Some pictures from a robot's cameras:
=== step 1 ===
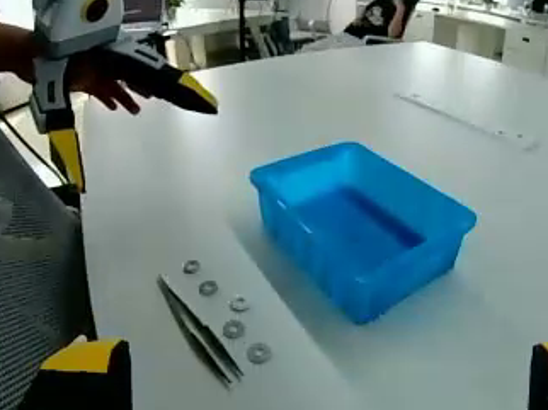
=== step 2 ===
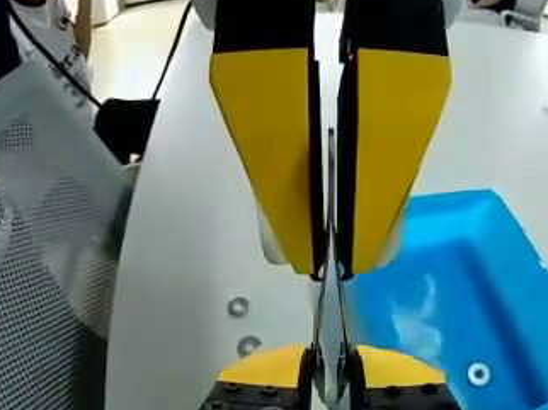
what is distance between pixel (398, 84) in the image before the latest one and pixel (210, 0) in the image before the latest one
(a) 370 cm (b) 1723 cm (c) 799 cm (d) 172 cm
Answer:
(a)
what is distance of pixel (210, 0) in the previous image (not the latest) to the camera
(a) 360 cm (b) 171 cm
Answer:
(a)
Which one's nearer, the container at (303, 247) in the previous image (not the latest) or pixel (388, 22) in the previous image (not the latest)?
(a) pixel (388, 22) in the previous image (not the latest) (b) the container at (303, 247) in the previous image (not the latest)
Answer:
(b)
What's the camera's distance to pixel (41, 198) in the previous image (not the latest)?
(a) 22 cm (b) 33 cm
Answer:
(b)
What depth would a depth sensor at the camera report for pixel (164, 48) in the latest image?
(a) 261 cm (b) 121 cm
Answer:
(a)
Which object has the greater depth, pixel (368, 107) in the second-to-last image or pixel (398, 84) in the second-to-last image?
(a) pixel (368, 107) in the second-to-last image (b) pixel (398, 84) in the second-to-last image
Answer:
(b)
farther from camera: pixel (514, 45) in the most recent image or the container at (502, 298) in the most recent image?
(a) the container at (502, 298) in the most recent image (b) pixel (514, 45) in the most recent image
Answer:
(b)
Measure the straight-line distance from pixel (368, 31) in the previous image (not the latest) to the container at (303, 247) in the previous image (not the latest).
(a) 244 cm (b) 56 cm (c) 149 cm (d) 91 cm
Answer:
(a)
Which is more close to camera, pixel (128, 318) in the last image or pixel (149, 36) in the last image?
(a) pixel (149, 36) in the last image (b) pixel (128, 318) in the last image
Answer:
(b)
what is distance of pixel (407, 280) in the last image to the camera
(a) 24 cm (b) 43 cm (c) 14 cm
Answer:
(a)
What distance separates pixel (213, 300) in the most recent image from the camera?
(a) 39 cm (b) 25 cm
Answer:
(b)
